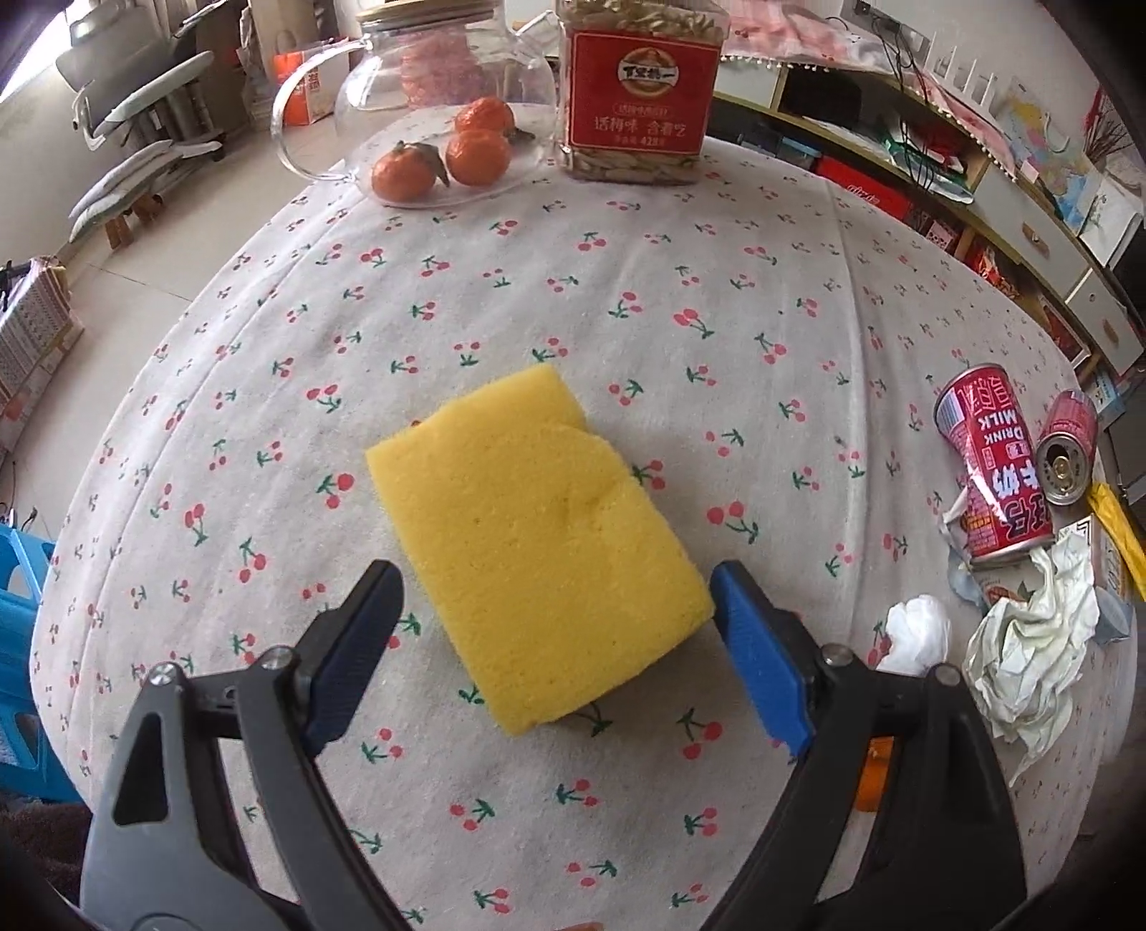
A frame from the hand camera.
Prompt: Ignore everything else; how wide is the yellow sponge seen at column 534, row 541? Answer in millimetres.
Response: about 59 millimetres

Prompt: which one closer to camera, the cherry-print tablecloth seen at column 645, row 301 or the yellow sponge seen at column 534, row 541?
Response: the yellow sponge

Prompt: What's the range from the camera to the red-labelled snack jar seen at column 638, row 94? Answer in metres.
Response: about 0.176 metres

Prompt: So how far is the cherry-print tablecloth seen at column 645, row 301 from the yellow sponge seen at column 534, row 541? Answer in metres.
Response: about 0.124 metres

